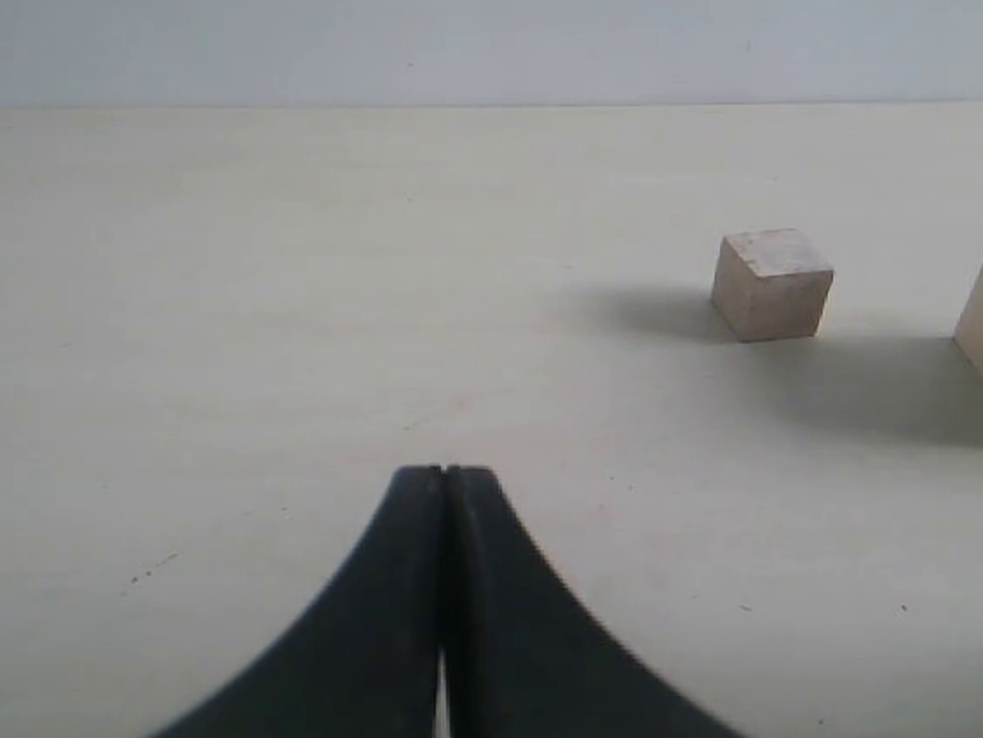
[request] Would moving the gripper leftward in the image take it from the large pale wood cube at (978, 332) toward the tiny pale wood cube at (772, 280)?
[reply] yes
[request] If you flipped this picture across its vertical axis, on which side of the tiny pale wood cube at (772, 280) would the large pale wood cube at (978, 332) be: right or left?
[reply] left
